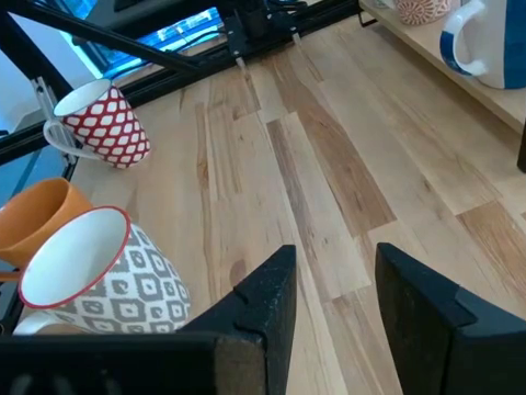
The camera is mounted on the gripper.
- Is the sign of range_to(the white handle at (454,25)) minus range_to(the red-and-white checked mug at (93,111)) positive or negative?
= negative
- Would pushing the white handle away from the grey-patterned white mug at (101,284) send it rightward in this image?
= yes
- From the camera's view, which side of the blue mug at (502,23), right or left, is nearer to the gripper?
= left
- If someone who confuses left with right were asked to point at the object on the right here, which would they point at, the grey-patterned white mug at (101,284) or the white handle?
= the grey-patterned white mug
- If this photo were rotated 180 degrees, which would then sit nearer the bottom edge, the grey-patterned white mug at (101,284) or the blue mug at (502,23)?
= the blue mug
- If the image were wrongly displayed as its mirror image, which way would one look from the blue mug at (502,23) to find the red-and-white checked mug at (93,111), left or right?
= right
